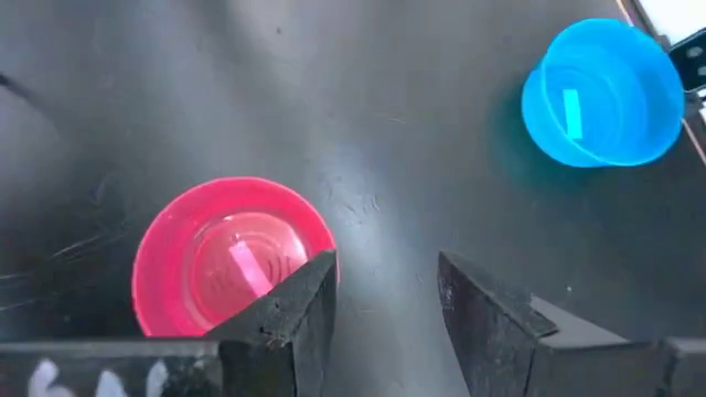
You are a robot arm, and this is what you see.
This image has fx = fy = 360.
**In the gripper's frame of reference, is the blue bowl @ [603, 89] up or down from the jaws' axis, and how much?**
It's 4.2 cm up.

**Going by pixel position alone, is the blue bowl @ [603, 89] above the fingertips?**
Yes.

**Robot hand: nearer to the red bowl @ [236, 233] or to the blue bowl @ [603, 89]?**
Closest is the red bowl.

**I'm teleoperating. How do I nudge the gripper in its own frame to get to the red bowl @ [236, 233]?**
The gripper should go 9.5 cm left, 5.1 cm down and 13.2 cm forward.

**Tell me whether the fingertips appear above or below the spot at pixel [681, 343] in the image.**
In the image, the fingertips are above the spot at pixel [681, 343].

